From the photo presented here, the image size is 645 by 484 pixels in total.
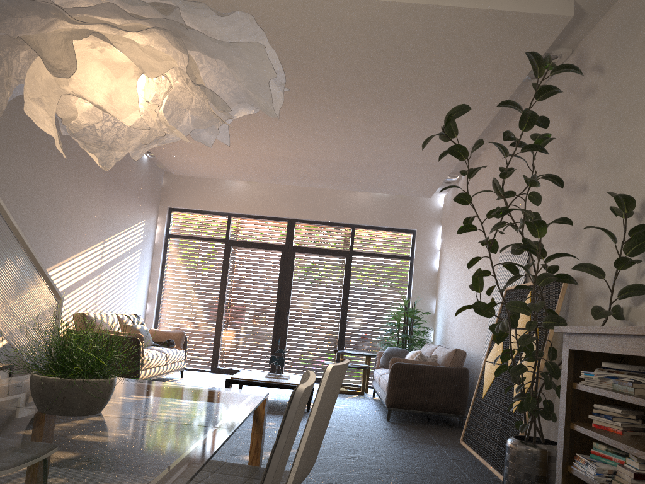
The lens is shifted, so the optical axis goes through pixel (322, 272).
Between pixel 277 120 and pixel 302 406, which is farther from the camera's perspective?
pixel 277 120

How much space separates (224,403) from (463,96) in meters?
4.47

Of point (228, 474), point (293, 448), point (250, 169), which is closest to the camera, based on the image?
point (228, 474)

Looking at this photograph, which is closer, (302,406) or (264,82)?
(302,406)

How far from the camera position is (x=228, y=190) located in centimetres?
1018

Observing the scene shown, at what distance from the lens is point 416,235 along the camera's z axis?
33.0 ft

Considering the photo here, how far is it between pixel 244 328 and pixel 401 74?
608 cm

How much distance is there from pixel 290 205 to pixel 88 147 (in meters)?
8.36

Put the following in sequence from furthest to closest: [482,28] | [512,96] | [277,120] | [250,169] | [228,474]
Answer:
[250,169] → [277,120] → [512,96] → [482,28] → [228,474]

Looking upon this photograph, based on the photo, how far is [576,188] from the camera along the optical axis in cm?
440

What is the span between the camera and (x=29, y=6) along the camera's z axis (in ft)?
4.56

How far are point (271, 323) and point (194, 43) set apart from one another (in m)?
8.75

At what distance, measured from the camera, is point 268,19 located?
4473 millimetres

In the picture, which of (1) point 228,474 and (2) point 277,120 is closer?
(1) point 228,474

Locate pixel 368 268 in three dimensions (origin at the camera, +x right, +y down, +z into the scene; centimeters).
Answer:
(85, -7, 1018)

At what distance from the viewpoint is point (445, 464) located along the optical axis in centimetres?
459

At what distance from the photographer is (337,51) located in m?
4.87

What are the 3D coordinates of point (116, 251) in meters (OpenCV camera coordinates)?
(-3.10, -0.31, 8.38)

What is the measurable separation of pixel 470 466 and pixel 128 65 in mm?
4109

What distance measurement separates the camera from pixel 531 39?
14.4 feet

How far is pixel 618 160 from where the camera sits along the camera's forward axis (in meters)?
3.76

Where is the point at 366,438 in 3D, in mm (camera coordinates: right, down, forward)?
(421, 1590, 5358)

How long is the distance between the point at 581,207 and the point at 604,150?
0.48m
